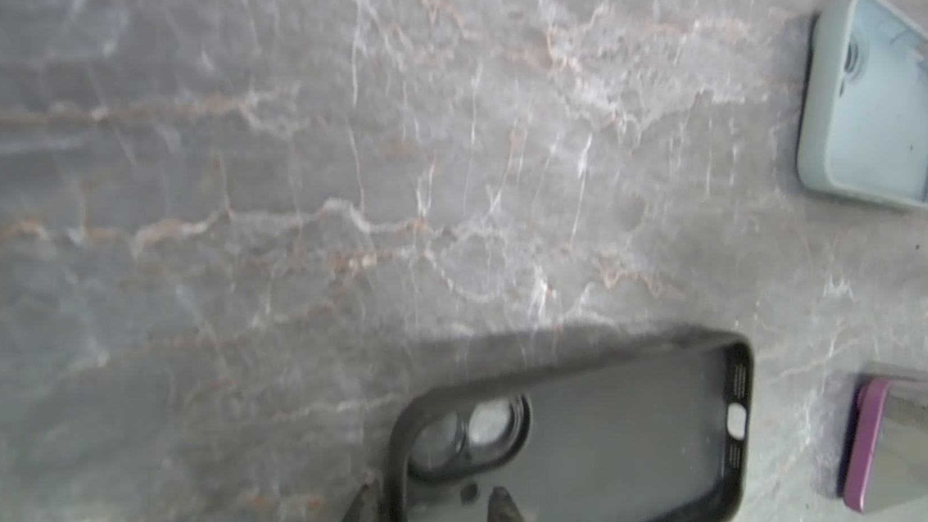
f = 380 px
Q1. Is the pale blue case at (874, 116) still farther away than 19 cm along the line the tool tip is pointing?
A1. No

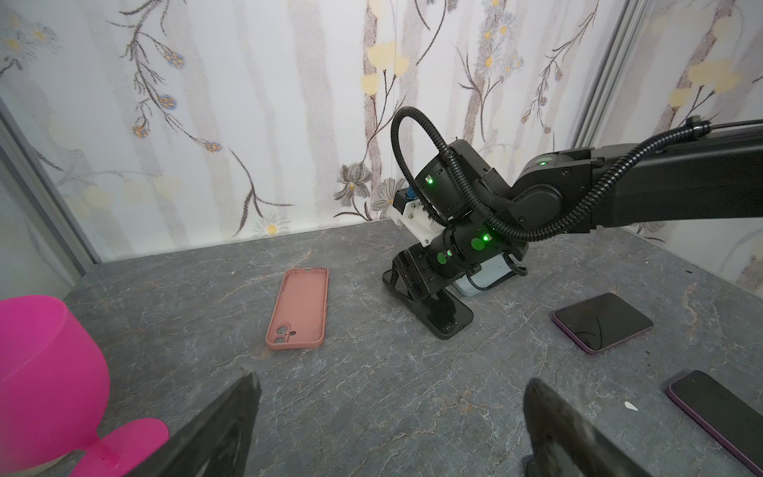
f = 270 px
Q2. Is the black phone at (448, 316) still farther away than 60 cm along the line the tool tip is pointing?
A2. No

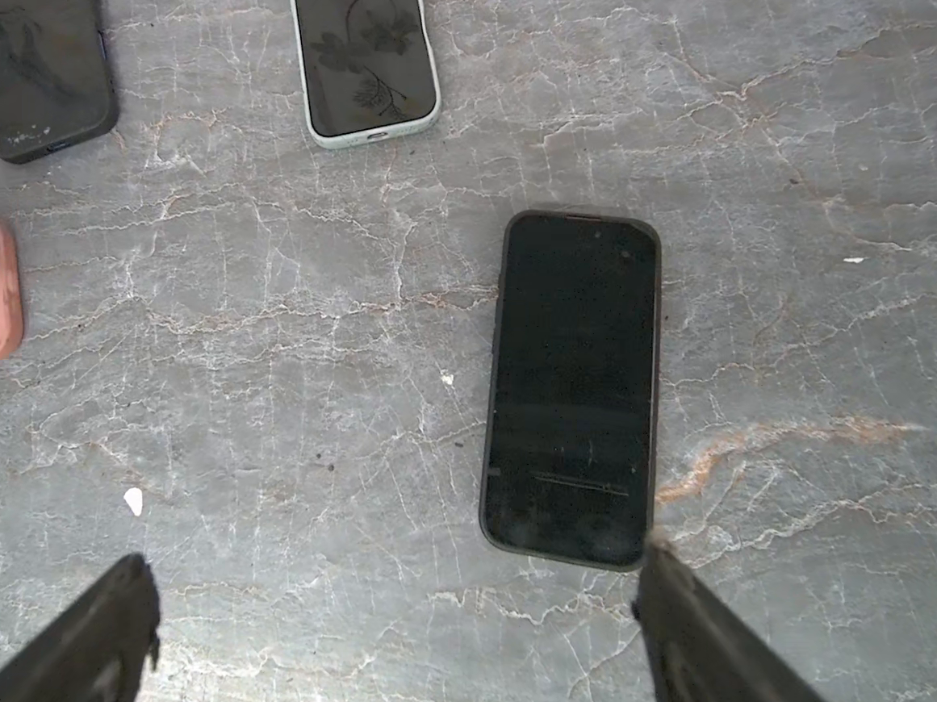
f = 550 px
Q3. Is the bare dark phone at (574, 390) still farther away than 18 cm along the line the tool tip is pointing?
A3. No

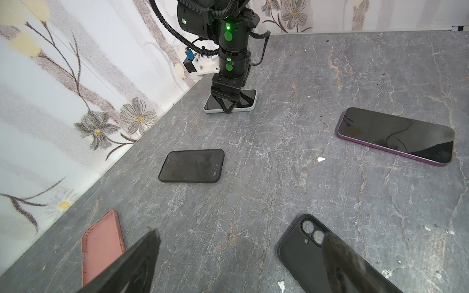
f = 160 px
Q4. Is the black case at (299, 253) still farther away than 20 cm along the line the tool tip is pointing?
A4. No

